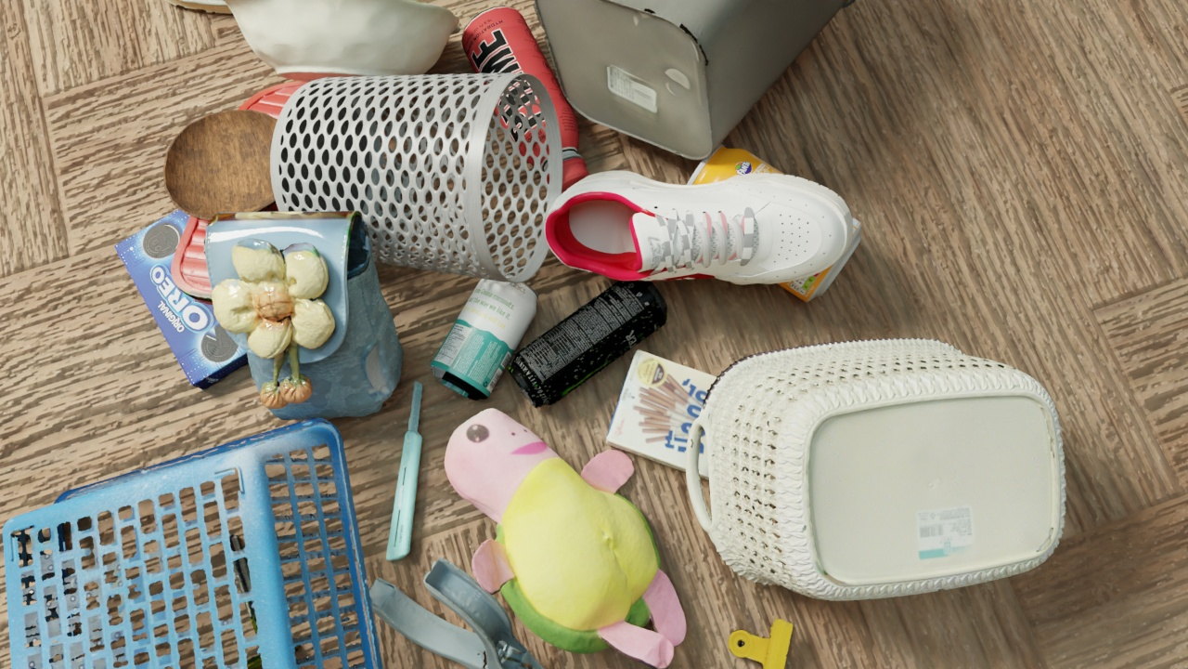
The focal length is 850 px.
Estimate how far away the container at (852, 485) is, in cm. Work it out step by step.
Opposite edges: (684, 471), (1065, 468)
Real size across the line of sight ~ 27.5 cm
Apparent size = sqrt((1065 - 684)**2 + (471 - 468)**2) = 381 px
Depth = focal length * real size / apparent size = 850 * 27.5 / 381 = 61.4 cm
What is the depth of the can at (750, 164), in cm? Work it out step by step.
Opposite edges: (693, 172), (843, 268)
Real size across the line of sight ~ 15.1 cm
Apparent size = sqrt((843 - 693)**2 + (268 - 172)**2) = 178 px
Depth = focal length * real size / apparent size = 850 * 15.1 / 178 = 72.1 cm
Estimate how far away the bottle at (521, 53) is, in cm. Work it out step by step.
Opposite edges: (482, 13), (573, 183)
Real size across the line of sight ~ 17.2 cm
Apparent size = sqrt((573 - 482)**2 + (183 - 13)**2) = 193 px
Depth = focal length * real size / apparent size = 850 * 17.2 / 193 = 75.8 cm
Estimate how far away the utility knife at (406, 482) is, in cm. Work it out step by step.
Opposite edges: (422, 386), (396, 561)
Real size across the line of sight ~ 14.5 cm
Apparent size = sqrt((422 - 396)**2 + (561 - 386)**2) = 177 px
Depth = focal length * real size / apparent size = 850 * 14.5 / 177 = 69.6 cm
